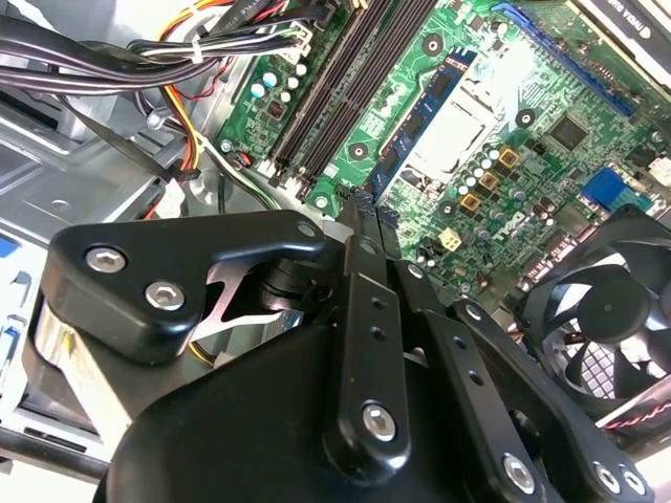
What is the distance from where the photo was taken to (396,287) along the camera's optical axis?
11.7cm

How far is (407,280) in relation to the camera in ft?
0.392

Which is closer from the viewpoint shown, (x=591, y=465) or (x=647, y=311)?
(x=591, y=465)

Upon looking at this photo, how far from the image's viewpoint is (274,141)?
0.842ft

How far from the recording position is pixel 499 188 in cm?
28.0

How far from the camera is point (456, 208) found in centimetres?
28.8

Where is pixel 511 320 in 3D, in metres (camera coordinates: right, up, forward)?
(0.129, -0.051, 0.301)

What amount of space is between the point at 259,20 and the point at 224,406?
6.89 inches

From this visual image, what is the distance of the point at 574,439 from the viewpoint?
0.083m

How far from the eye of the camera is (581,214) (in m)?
0.287

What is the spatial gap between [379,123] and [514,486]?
0.228 metres

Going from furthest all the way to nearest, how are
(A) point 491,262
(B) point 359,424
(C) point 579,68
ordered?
1. (A) point 491,262
2. (C) point 579,68
3. (B) point 359,424

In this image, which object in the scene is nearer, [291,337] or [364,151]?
[291,337]

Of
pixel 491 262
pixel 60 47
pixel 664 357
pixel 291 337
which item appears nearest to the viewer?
pixel 291 337

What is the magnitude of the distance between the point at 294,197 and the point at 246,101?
0.238ft

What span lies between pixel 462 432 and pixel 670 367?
16.6cm

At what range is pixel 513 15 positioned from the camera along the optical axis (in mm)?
216

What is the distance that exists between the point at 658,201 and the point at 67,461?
34.8cm

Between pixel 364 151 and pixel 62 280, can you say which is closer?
pixel 62 280

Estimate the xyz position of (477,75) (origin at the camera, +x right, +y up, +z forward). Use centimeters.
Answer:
(8.5, 10.2, 24.3)

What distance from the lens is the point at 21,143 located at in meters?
0.170

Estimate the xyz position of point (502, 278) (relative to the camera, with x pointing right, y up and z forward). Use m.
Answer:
(0.129, -0.022, 0.317)

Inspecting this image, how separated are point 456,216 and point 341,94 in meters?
0.116
